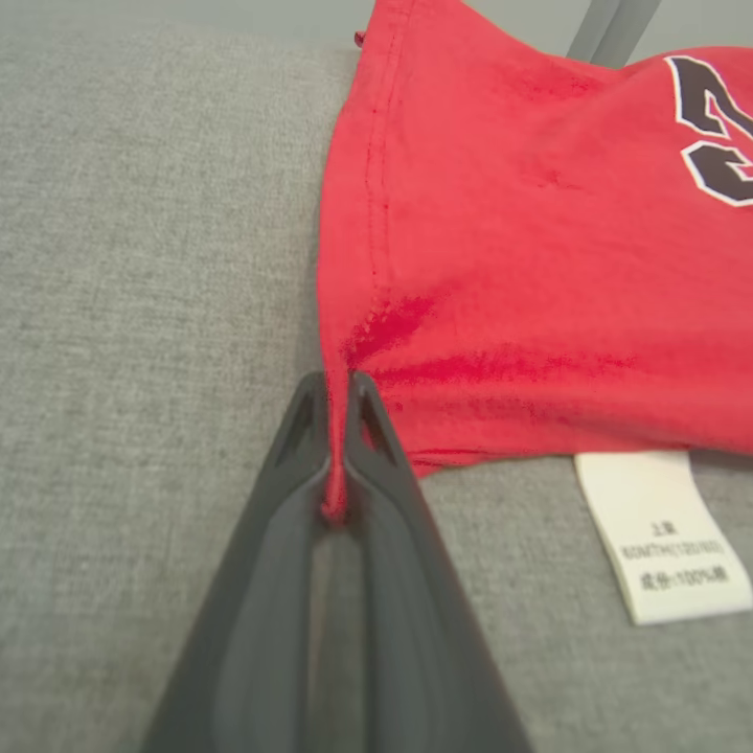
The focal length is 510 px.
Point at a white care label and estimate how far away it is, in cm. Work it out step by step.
Pixel: (664, 532)
Endpoints: (635, 453), (697, 618)
Apparent span = sqrt((697 - 635)^2 + (618 - 453)^2) = 176 px
True span: about 3.2 cm
Distance from the camera = focal length * true span / apparent span = 510 * 3.2 / 176 = 9.3 cm
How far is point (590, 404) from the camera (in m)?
0.109
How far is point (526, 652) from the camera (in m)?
0.081
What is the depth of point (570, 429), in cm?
10.8
